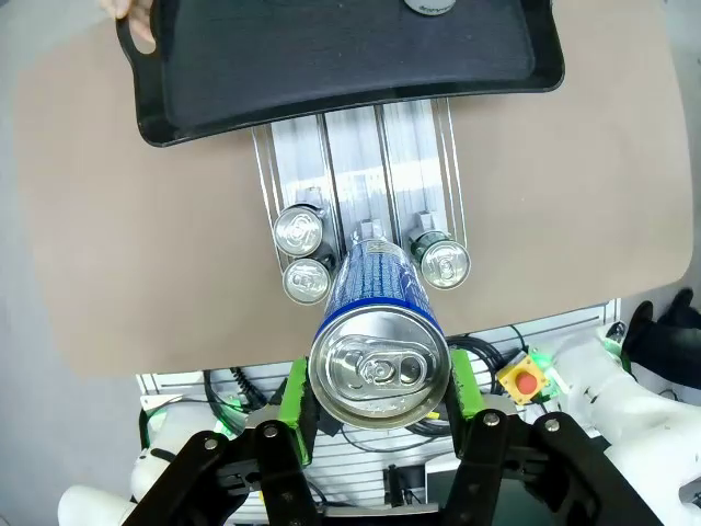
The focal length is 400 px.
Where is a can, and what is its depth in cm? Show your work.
Pixel: (380, 356)
Endpoints: (325, 318), (449, 360)
Apparent size = √((449 − 325)² + (360 − 318)²) = 131 px
Actual size ≈ 4.7 cm
Depth = focal length × actual size ÷ apparent size = 400 × 4.7 ÷ 131 = 14.4 cm
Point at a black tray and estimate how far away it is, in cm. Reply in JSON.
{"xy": [232, 65], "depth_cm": 34.3}
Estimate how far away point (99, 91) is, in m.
0.494
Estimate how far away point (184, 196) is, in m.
0.531
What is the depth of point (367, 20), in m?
0.333
